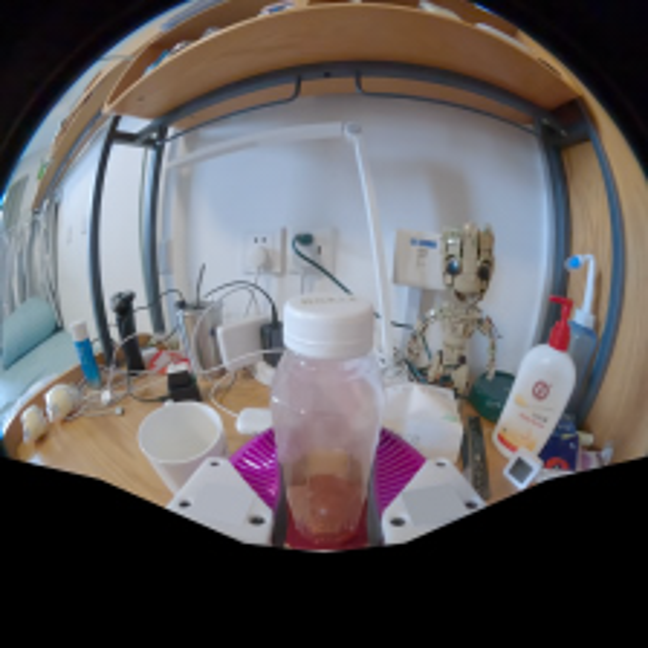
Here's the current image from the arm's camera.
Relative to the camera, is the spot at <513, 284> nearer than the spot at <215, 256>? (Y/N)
Y
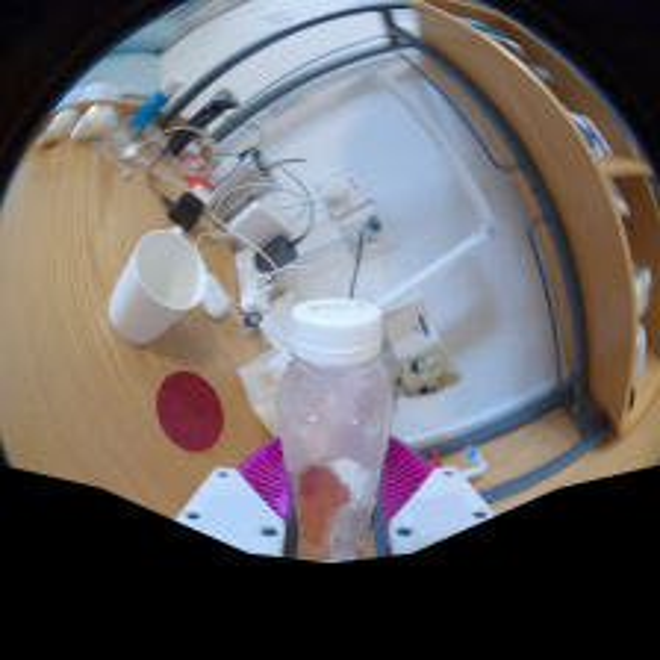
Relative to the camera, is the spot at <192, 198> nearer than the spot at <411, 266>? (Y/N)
Y
